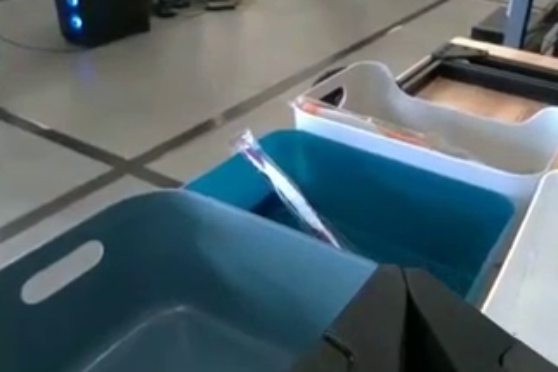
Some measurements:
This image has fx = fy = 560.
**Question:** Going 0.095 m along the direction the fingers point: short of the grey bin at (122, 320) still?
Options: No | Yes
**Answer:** Yes

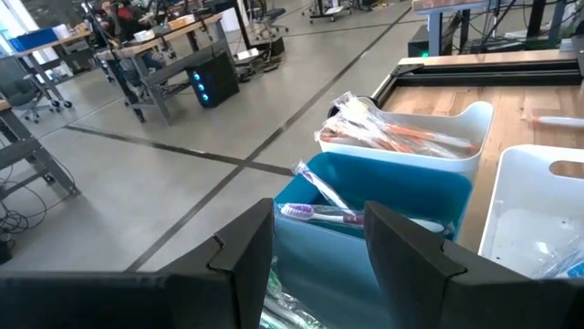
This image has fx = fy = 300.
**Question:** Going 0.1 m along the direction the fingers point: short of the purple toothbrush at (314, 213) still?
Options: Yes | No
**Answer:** Yes

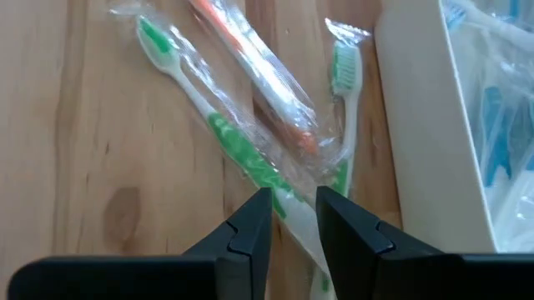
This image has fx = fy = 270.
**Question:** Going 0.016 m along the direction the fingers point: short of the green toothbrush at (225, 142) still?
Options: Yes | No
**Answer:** Yes

